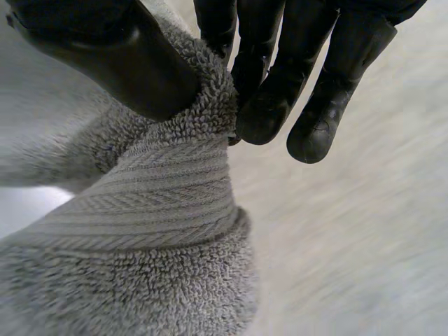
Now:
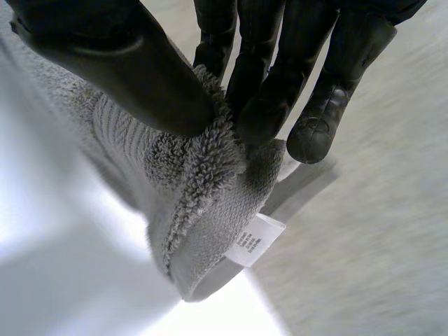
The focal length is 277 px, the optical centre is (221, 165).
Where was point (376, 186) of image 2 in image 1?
[297, 176]
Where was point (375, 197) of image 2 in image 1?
[298, 186]
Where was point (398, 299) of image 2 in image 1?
[336, 280]
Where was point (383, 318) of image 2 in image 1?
[326, 302]
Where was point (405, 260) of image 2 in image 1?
[334, 240]
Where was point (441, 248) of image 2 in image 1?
[361, 223]
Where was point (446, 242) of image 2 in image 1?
[363, 216]
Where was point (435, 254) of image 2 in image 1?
[358, 229]
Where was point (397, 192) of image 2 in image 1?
[316, 178]
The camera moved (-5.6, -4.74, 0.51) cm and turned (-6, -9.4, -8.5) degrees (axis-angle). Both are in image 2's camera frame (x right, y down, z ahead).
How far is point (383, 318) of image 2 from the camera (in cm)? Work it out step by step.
Match in image 1: (326, 302)
Lens distortion: small
Corrected for the turn = (326, 302) rotated by (6, 9.4, 8.5) degrees = (354, 293)
Shift in x = 354 − 383 = -29 px
Pixels from centre = 354 − 221 = 133 px
Depth = (focal length × move right − pixels from centre × move ahead) ÷ shift = (277 × (-5.6) − 133 × 0.51) ÷ (-29) = (-1551.2 − 67.83) ÷ (-29) = -1619.03 ÷ (-29) = 55.8 cm
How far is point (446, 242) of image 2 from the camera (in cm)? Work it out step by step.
Match in image 1: (363, 216)
Lens distortion: small
Corrected for the turn = (363, 216) rotated by (6, 9.4, 8.5) degrees = (414, 216)
Shift in x = 414 − 446 = -32 px
Pixels from centre = 414 − 221 = 193 px
Depth = (focal length × move right − pixels from centre × move ahead) ÷ shift = (277 × (-5.6) − 193 × 0.51) ÷ (-32) = (-1551.2 − 98.43) ÷ (-32) = -1649.63 ÷ (-32) = 51.6 cm
